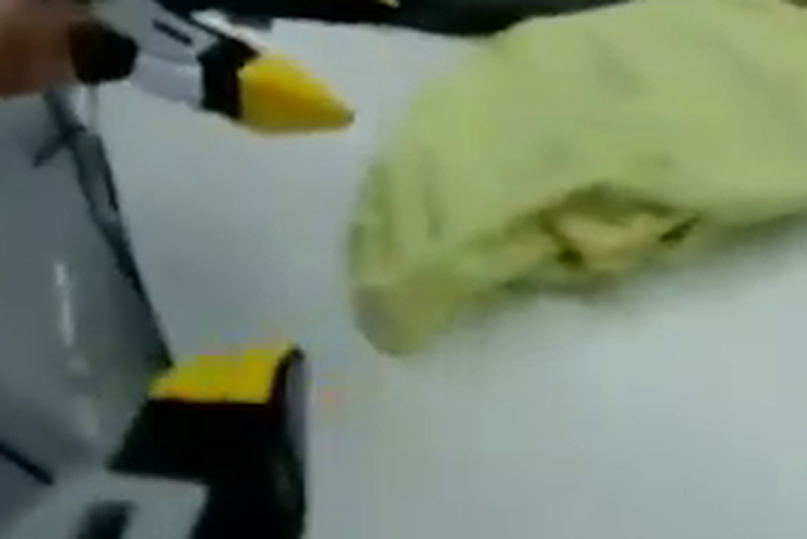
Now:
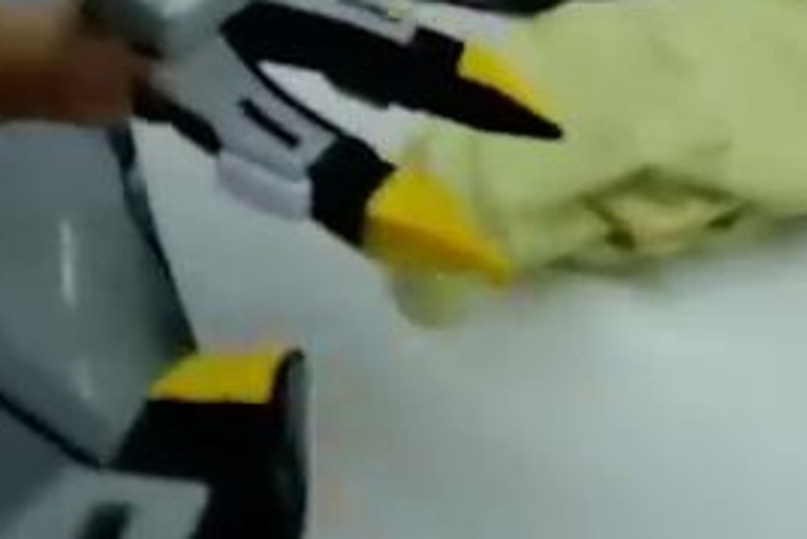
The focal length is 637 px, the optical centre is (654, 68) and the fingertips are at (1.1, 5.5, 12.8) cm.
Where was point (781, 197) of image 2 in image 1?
[734, 206]
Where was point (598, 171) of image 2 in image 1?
[548, 189]
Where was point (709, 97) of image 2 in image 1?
[659, 108]
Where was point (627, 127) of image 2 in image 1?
[576, 143]
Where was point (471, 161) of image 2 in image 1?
[427, 186]
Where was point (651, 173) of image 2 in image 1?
[602, 188]
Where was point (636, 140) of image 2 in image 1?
[585, 155]
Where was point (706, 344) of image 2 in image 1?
[663, 358]
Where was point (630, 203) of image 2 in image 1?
[578, 221]
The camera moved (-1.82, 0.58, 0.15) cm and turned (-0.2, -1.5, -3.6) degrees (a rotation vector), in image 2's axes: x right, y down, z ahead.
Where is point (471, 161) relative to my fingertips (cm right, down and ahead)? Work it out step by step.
In image 1: (427, 186)
Lens distortion: too large to triangulate
Estimated depth ≈ 31.7 cm
Right of the camera ≈ -9.5 cm
Down from the camera ≈ 4.8 cm
Offset = (right, down, depth) - fingertips = (-9.5, 4.8, 31.7) - (1.1, 5.5, 12.8) = (-10.6, -0.7, 18.9) cm
Would the fingertips close on that exact spot? no
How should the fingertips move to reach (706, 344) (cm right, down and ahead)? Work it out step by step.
In image 1: (663, 358)
Lens distortion: too large to triangulate
Estimated depth ≈ 23.4 cm
Right of the camera ≈ 2.0 cm
Down from the camera ≈ 10.9 cm
Offset = (right, down, depth) - fingertips = (2.0, 10.9, 23.4) - (1.1, 5.5, 12.8) = (0.9, 5.4, 10.6) cm
Would the fingertips close on that exact spot? no
